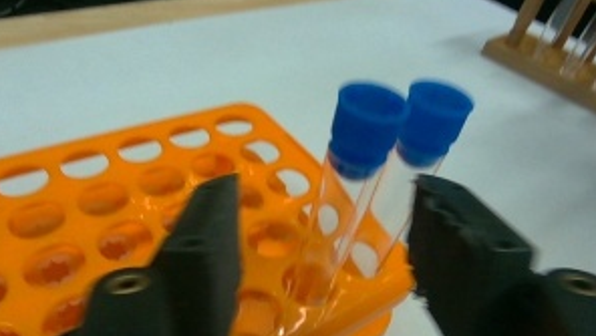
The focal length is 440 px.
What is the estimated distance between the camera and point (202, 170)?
18.5cm

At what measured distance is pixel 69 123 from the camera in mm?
263

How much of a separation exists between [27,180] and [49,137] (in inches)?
2.65

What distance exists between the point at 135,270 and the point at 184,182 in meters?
0.102

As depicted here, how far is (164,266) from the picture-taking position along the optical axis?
7.3cm

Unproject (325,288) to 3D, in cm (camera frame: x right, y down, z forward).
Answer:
(0.9, 3.9, 13.9)

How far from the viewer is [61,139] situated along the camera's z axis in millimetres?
250

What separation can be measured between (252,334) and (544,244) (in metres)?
0.193

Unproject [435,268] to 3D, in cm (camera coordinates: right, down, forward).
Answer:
(2.8, 2.1, 8.9)

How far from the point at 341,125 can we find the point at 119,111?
221 millimetres

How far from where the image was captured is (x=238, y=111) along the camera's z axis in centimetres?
21.4

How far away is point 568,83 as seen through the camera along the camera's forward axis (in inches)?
15.23

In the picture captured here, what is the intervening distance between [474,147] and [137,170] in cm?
23.3

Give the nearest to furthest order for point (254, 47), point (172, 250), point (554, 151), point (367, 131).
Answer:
point (172, 250) < point (367, 131) < point (554, 151) < point (254, 47)

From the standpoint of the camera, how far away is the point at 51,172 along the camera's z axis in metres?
0.163

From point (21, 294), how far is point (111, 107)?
17.9 centimetres

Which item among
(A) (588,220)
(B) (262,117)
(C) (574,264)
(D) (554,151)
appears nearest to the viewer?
(B) (262,117)

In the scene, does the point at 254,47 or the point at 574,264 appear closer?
the point at 574,264

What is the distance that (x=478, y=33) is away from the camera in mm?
478

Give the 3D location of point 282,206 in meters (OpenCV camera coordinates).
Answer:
(-0.006, 0.015, 0.169)

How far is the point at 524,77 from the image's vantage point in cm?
41.1

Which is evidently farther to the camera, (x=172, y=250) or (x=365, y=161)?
(x=365, y=161)
